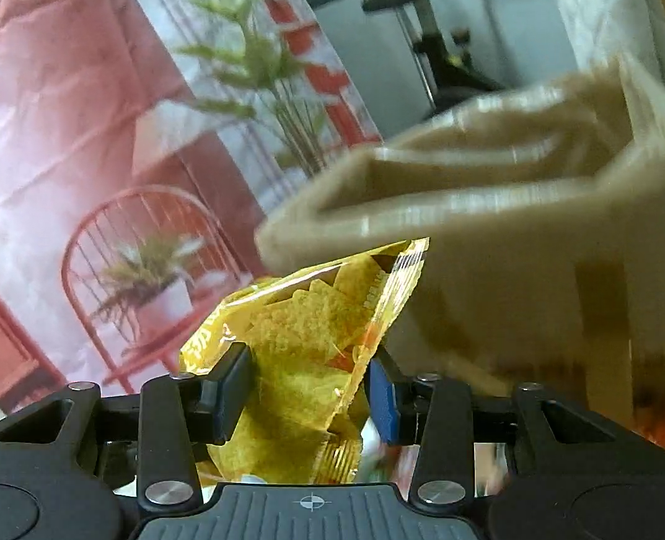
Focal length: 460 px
I want to know how far the spot at 2,174 is from the camera. Give it in mm. Tell me briefly. Answer: About 827 mm from the camera.
Which is further off, the printed backdrop seen at 18,95 or the box seen at 514,262? Answer in a sentence. Answer: The printed backdrop sits farther back.
What's farther from the viewpoint: the spot at 424,64 or the spot at 625,365? Answer in a sentence. Answer: The spot at 424,64, it's more distant.
Depth check: is the spot at 207,242 in front of the spot at 439,466 from the camera's point of view? (yes/no) Answer: no
Guess how far the spot at 29,351 is from the lens. Give it in mm. Tell me briefly. Answer: About 912 mm from the camera.
